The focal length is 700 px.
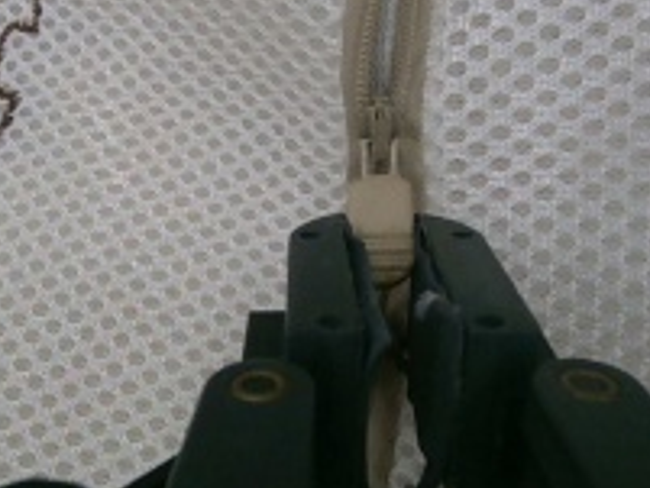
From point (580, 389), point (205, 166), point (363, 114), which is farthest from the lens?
point (205, 166)

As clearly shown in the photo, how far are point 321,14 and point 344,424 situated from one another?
100 millimetres

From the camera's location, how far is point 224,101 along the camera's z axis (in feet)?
0.510

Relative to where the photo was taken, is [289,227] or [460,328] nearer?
[460,328]

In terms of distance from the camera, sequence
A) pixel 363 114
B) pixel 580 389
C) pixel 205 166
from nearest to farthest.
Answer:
pixel 580 389
pixel 363 114
pixel 205 166

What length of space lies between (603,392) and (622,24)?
9.1cm

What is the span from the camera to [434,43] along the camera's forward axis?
0.130 m

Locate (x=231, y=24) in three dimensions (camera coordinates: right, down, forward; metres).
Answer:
(-0.021, -0.050, 0.158)

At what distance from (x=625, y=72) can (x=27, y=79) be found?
13.1 centimetres

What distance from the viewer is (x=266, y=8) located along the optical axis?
156 mm

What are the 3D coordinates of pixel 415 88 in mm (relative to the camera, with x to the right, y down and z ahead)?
(17, -28, 128)

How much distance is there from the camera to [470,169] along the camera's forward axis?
12.6 centimetres

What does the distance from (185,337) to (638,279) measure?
0.290 ft

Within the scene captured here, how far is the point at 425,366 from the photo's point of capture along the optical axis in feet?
0.294

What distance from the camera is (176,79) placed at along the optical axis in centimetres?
15.8

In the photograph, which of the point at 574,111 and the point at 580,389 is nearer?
the point at 580,389

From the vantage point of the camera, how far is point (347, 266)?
9.2 cm

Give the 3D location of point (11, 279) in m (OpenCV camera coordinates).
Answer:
(-0.069, 0.008, 0.153)

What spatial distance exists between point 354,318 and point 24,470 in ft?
0.318

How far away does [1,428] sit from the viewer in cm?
14.6

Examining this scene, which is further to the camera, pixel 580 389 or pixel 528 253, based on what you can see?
pixel 528 253

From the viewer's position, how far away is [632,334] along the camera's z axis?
0.129 m

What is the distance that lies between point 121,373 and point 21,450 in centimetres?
2.6
